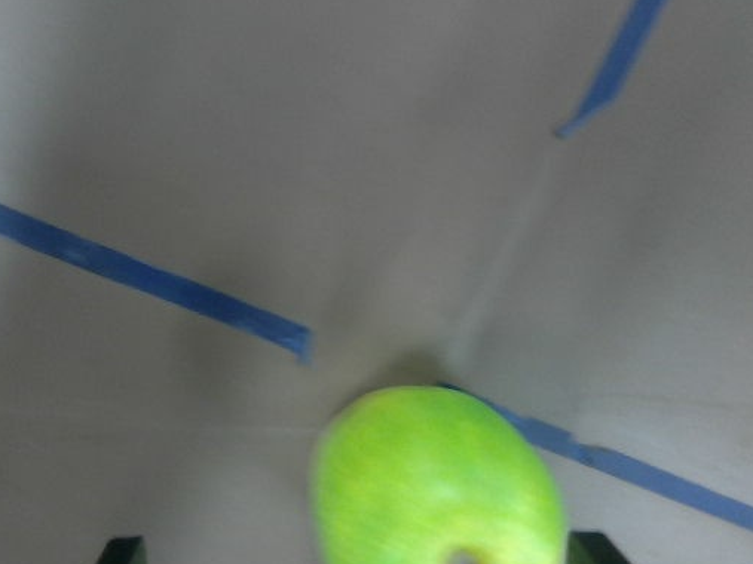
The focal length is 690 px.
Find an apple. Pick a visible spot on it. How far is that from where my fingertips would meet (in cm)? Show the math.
Where the fingertips would meet: at (351, 549), depth ≈ 16.0 cm
Apple: at (440, 514), depth ≈ 19.2 cm
Ahead = object depth - fingertip depth = 19.2 - 16.0 = 3.2 cm
Right of the fingertips ≈ 2.7 cm
Down from the fingertips ≈ 0.2 cm
Total distance = sqrt(ahead^2 + right^2 + down^2) = sqrt(3.2^2 + 2.7^2 + 0.2^2) = 4.2 cm
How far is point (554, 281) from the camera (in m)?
0.244
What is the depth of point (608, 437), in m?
0.264
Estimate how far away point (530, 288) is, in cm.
24.4
